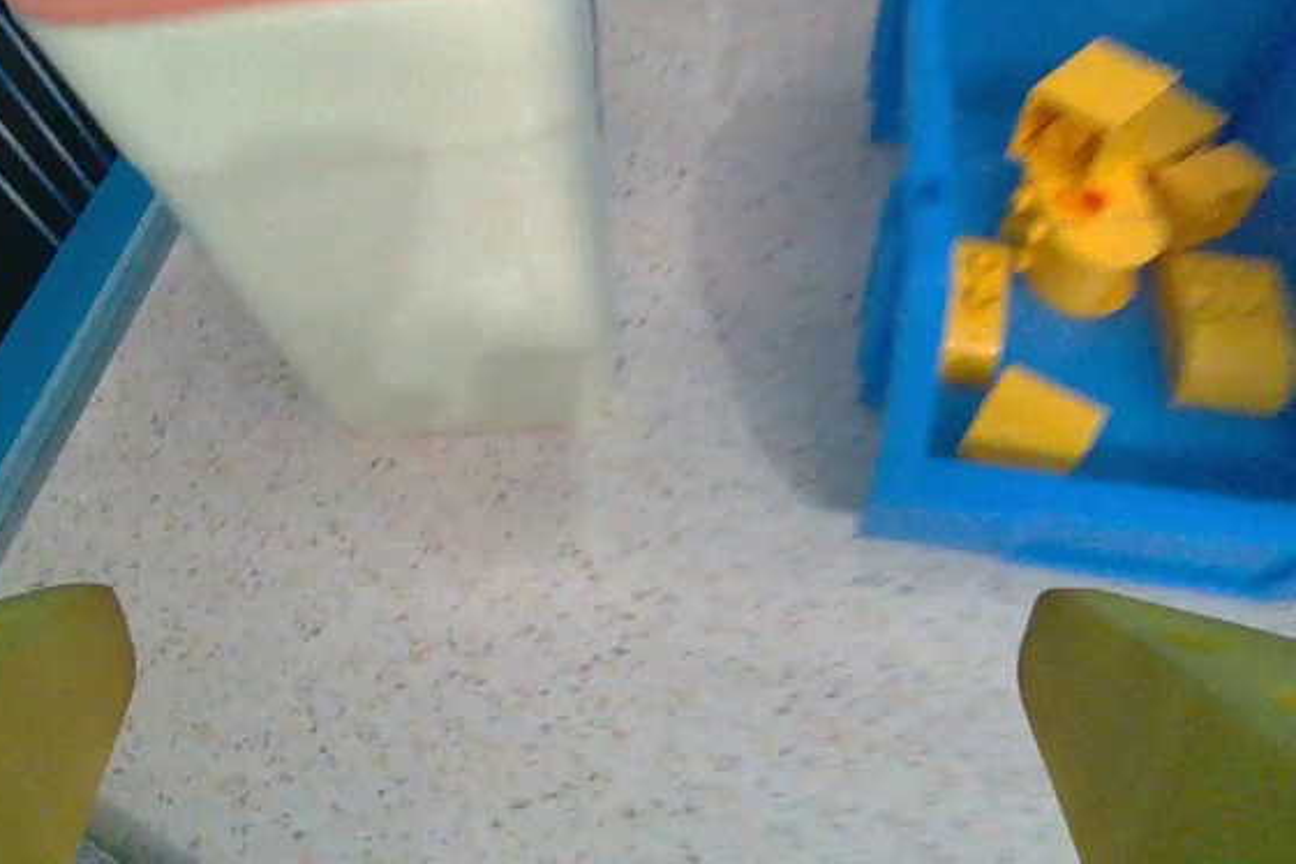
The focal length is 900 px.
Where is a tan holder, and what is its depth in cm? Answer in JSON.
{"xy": [375, 149], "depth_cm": 21.7}
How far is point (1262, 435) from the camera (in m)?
0.299
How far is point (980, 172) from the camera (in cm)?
38.1
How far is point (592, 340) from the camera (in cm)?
30.3
